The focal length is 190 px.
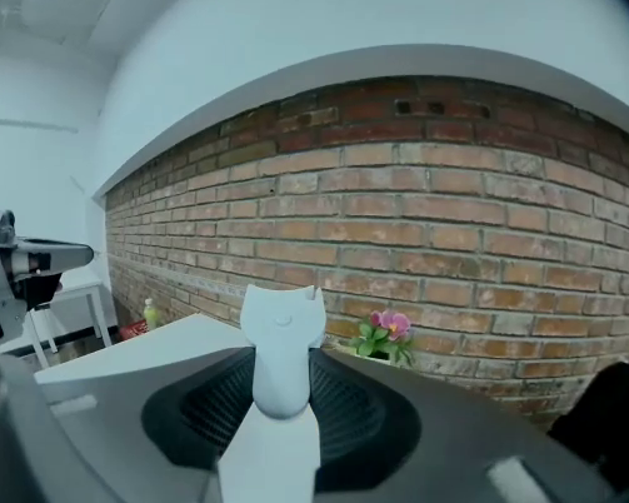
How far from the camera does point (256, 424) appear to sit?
24.6 centimetres

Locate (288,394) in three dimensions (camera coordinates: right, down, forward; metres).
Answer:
(-0.012, 0.075, 0.084)

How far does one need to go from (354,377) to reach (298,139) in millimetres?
517

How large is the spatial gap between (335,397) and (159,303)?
1105 mm

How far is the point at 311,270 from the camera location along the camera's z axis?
468 mm

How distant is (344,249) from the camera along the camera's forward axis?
43.6 cm

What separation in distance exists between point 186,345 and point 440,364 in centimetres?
66.5

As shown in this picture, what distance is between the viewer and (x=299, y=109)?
1.451 ft

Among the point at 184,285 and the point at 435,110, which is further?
the point at 184,285

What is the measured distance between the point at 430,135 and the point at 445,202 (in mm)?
146

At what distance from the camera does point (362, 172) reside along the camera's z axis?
0.409 m

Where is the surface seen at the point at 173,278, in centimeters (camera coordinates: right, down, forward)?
(-63.0, 11.9, 70.0)

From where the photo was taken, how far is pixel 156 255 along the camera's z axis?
745mm

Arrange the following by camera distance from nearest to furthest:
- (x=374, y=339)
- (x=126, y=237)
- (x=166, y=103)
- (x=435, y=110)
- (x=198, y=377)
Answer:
(x=198, y=377) < (x=374, y=339) < (x=435, y=110) < (x=166, y=103) < (x=126, y=237)

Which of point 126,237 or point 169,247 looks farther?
point 126,237

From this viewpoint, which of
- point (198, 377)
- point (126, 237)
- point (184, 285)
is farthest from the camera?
point (126, 237)

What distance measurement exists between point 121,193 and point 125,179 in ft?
0.390

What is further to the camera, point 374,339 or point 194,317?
point 194,317

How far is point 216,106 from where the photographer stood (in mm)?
404

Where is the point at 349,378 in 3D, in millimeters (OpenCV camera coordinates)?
(15, 50, 67)

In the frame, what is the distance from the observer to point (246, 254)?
0.535 meters

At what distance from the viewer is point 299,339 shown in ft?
0.335

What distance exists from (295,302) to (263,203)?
440mm
